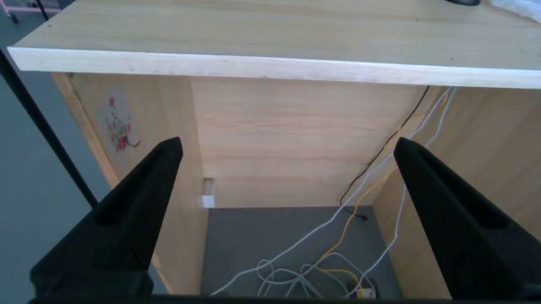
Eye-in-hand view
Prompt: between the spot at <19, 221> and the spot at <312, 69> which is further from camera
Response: The more distant is the spot at <19, 221>.

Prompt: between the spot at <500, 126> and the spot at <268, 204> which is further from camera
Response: The more distant is the spot at <268, 204>.

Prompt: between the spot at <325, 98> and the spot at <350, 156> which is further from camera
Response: The more distant is the spot at <350, 156>.

